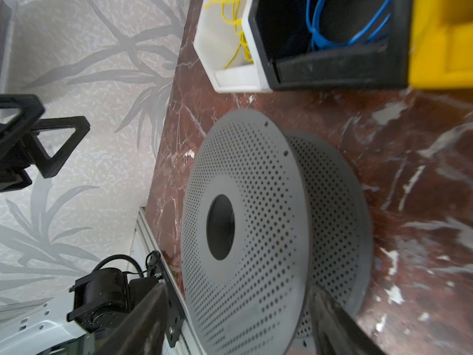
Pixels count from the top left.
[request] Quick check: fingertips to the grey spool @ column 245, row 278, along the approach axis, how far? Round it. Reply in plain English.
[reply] To be level with the grey spool @ column 245, row 278, the gripper must still advance 0.03 m.
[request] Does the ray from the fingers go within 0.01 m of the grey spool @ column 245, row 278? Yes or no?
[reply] No
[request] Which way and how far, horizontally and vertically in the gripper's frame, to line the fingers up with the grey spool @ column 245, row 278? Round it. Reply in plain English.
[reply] In the gripper's own frame, pointing the fingers straight at the grey spool @ column 245, row 278 calls for a shift of 0.01 m to the right and 0.03 m down.
